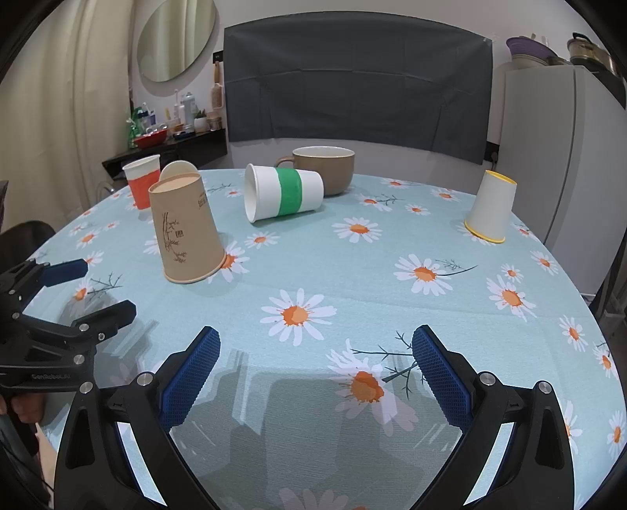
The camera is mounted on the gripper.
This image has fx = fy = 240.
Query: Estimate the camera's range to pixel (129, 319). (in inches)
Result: 5.2 inches.
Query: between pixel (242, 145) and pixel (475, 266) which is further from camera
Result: Pixel (242, 145).
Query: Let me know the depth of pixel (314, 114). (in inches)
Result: 33.9 inches.
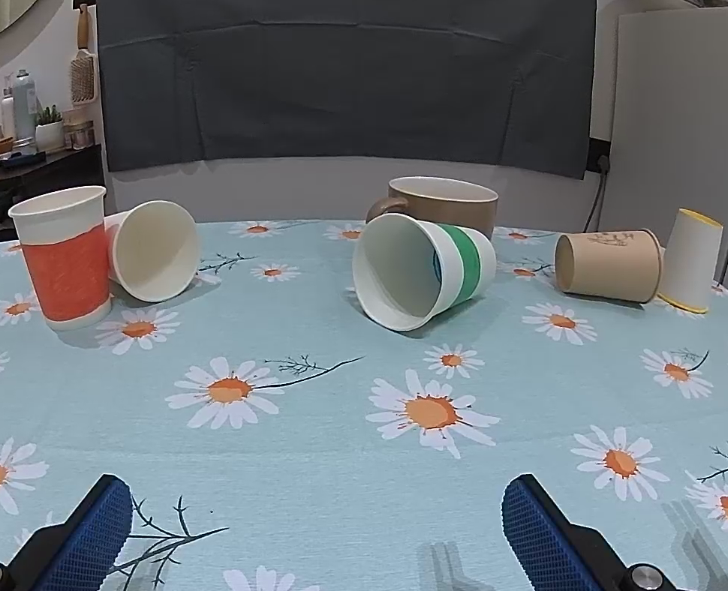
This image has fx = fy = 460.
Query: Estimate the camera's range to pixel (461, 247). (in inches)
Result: 11.7 inches.
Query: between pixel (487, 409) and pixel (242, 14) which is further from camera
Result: Pixel (242, 14).
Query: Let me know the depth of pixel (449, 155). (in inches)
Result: 40.4 inches.
